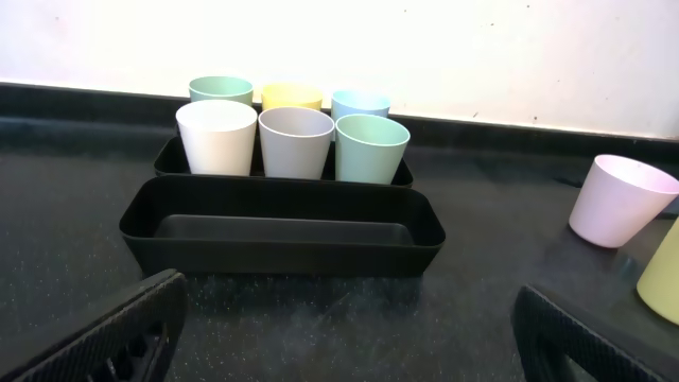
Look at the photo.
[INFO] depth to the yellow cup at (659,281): 299 mm
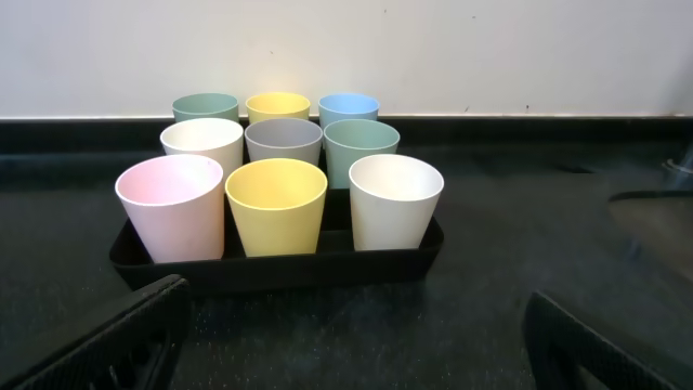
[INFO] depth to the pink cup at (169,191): 285 mm
